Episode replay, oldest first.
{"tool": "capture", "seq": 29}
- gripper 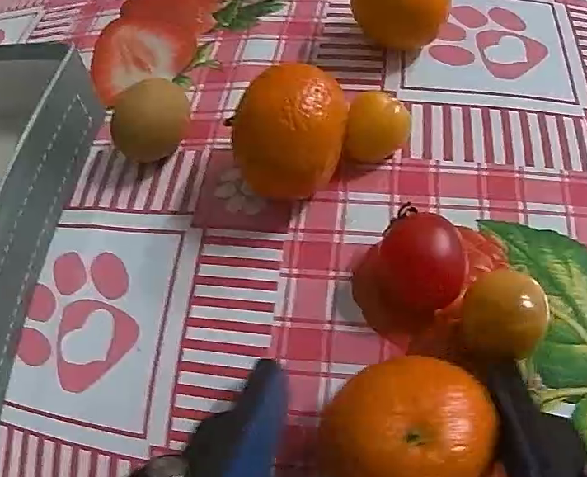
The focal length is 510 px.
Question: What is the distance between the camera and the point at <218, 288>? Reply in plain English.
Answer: Its depth is about 14.4 centimetres.

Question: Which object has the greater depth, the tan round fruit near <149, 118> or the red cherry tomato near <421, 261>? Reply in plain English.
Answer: Farther: the tan round fruit

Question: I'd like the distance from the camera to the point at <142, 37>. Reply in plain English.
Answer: Roughly 20.2 centimetres from the viewpoint.

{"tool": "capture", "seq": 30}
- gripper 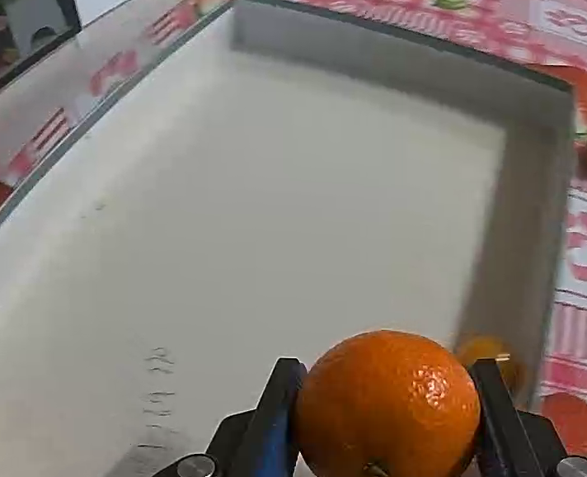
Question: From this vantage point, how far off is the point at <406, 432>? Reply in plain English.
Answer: 8.7 centimetres, roughly.

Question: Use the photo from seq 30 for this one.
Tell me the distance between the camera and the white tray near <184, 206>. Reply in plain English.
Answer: The white tray near <184, 206> sits about 23.1 centimetres away.

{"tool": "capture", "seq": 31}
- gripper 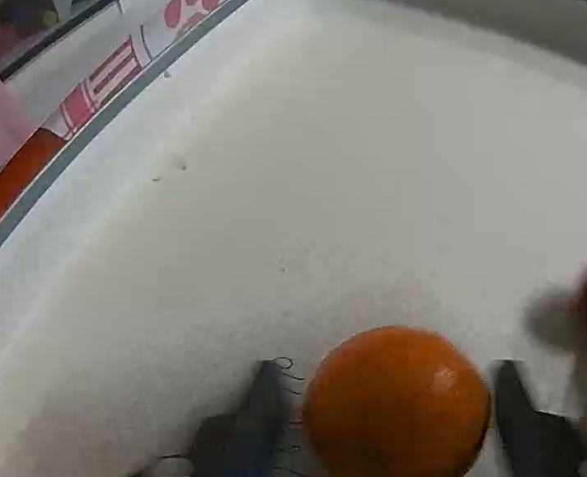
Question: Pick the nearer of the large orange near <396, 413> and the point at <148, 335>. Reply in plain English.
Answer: Closer: the large orange near <396, 413>

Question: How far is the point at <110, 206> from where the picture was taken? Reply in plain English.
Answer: Approximately 17.3 centimetres.

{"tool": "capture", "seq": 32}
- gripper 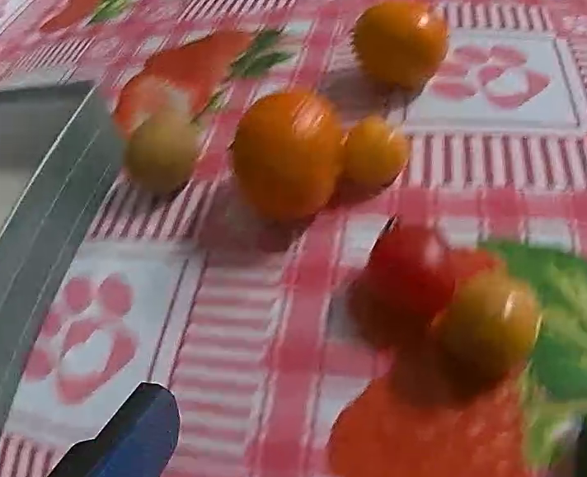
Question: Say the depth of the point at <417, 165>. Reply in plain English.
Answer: It's about 16.1 centimetres away.

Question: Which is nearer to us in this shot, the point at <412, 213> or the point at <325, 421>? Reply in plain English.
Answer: The point at <325, 421> is nearer.

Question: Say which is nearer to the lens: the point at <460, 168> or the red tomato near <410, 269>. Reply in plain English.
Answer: Should be the red tomato near <410, 269>.

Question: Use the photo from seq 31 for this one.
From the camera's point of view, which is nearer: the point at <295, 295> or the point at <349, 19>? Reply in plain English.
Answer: The point at <295, 295> is in front.

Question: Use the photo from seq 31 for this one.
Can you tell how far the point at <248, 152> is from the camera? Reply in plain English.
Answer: That's 18.5 centimetres.

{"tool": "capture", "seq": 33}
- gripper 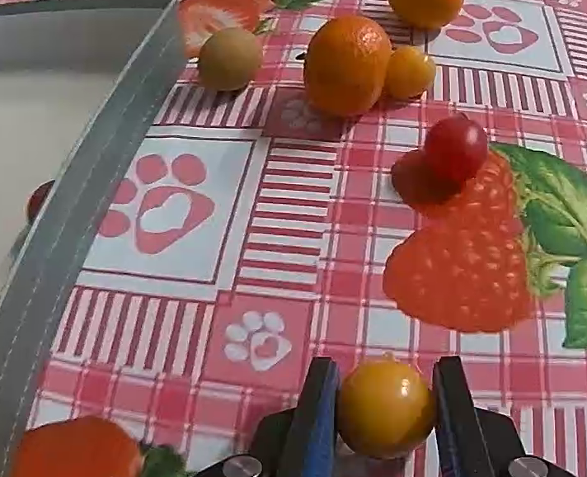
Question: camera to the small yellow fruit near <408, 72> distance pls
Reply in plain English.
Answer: About 18.7 centimetres from the camera.

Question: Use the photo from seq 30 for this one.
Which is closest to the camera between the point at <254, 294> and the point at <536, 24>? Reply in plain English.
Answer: The point at <254, 294> is closer to the camera.

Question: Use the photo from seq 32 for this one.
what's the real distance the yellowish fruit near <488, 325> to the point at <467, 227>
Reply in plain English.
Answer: Close to 4.5 centimetres.

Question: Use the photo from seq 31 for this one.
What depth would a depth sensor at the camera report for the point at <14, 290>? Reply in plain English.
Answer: Maybe 14.5 centimetres.

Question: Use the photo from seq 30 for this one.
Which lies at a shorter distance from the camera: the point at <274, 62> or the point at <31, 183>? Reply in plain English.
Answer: Should be the point at <31, 183>.

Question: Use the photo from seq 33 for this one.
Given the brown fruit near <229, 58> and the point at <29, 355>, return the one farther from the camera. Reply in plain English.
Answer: The brown fruit near <229, 58> lies farther out.

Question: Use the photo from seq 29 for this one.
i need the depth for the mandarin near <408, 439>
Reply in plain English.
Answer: Looks like 9.0 centimetres.

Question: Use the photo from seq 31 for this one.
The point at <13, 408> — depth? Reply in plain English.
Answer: 13.5 centimetres, roughly.

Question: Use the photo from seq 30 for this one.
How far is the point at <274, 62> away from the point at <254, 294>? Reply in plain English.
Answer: Looks like 16.3 centimetres.

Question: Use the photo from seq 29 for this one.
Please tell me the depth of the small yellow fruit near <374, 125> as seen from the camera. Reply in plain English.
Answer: Its depth is about 14.5 centimetres.

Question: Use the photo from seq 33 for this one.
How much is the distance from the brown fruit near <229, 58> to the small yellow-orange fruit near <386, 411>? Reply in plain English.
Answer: Just about 14.9 centimetres.

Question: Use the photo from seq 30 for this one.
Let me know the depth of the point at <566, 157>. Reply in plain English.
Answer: It's 20.6 centimetres away.

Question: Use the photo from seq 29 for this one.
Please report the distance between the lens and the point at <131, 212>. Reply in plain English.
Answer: Somewhere near 16.0 centimetres.

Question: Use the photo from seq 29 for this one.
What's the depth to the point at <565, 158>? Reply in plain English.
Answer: It's about 14.8 centimetres away.

